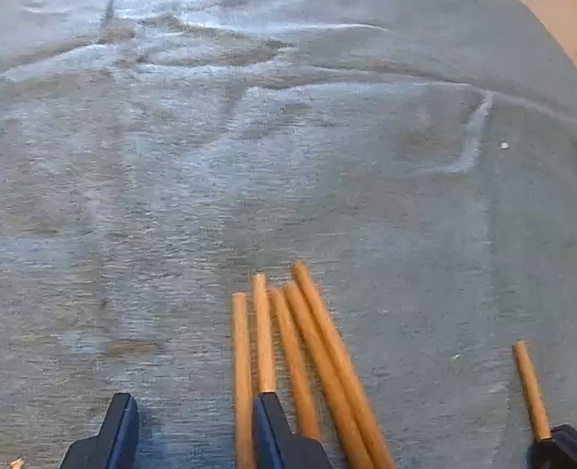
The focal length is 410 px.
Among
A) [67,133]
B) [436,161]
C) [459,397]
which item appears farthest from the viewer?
[436,161]

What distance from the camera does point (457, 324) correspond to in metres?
0.160

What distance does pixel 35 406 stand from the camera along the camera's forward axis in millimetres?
112

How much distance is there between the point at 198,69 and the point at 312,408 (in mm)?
170

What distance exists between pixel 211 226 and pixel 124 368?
6.3cm

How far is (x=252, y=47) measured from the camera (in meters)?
0.217

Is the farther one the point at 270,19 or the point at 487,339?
the point at 270,19

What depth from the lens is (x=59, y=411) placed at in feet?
0.372

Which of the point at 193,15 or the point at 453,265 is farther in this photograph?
the point at 193,15

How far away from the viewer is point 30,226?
0.143 meters

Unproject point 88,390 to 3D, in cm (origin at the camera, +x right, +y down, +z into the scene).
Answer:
(-6.6, 5.2, 11.9)

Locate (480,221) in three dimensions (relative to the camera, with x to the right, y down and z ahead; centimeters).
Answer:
(9.5, -1.0, 18.9)

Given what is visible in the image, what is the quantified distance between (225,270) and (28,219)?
3.34 inches

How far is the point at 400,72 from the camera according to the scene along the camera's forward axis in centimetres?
23.1

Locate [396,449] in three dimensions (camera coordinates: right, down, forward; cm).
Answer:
(4.3, 7.4, 13.2)

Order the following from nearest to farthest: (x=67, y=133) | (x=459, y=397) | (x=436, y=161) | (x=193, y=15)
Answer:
1. (x=459, y=397)
2. (x=67, y=133)
3. (x=436, y=161)
4. (x=193, y=15)

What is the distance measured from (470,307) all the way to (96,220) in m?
0.160

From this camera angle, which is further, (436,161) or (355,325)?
(436,161)

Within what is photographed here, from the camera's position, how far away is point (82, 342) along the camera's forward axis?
0.127 m

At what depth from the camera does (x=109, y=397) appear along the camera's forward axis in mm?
120

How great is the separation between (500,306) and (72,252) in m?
0.184

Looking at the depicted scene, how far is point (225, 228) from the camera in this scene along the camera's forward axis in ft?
0.520

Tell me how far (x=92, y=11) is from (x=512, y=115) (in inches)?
10.95
